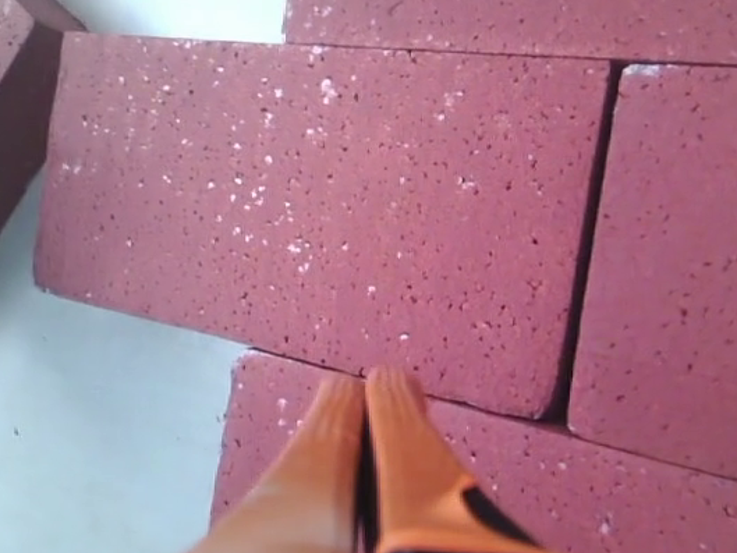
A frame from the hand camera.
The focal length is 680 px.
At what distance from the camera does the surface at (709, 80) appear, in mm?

204 mm

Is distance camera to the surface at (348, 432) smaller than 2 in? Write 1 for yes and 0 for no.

0

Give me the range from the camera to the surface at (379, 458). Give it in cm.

9.0 cm

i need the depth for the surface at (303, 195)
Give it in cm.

25.9 cm

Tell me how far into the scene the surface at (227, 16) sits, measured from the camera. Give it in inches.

13.0 in

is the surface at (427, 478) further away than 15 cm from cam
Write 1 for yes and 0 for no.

0

